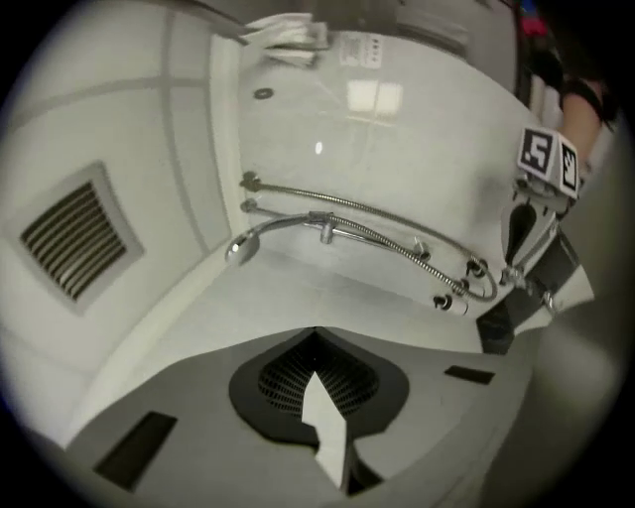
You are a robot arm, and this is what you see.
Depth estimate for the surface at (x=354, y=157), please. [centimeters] I'd say 34.7cm.
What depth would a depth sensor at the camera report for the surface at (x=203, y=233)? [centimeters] 47.6cm or so.
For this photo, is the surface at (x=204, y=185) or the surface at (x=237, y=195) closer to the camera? Should be the surface at (x=204, y=185).
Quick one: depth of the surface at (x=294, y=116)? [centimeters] I'd say 32.1cm.
